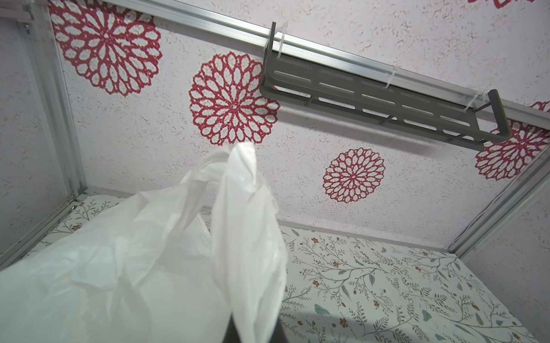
The distance from the camera to pixel <288, 196> is 0.604 m.
The range from the camera to pixel <386, 186> is 0.619 m.
The distance from the camera to pixel <310, 178> is 0.583 m.
Measured from the camera, pixel <155, 166> is 0.509 m away.
Of the two, pixel <437, 192> and pixel <91, 195>, the one nearest the camera is pixel <91, 195>.
